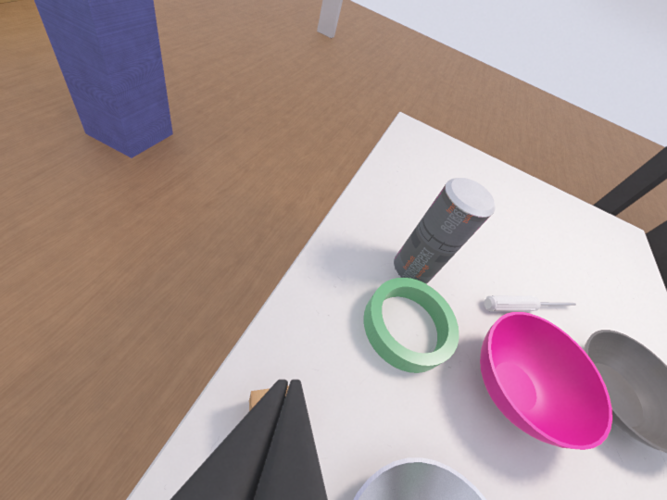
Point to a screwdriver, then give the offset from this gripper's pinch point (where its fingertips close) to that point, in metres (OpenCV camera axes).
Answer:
[517,304], offset (0.249, 0.004, 0.244)

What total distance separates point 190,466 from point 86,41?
1481 mm

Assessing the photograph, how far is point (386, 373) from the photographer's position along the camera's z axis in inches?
12.49

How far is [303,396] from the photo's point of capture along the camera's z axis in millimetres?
131

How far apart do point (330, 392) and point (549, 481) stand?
220 millimetres

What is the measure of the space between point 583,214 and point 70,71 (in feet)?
5.817

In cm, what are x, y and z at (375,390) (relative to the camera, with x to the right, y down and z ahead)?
(4.0, 13.4, 30.4)

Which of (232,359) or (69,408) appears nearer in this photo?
(232,359)

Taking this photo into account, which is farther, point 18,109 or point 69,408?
point 18,109

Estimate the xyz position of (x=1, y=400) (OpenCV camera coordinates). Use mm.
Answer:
(-892, 405, 856)

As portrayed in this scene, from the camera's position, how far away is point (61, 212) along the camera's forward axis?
4.044 ft

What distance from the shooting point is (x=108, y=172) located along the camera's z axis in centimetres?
140.6

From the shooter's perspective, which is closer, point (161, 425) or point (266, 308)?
point (266, 308)

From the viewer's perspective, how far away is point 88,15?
1.051m

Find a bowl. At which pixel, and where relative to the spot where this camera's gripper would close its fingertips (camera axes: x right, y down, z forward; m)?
(545, 382), offset (0.253, 0.083, 0.198)

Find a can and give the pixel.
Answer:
[444,229]

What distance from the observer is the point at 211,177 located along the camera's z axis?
1.550 metres

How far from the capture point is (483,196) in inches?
12.15

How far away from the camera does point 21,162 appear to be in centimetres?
132.2

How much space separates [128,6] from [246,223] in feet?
2.878
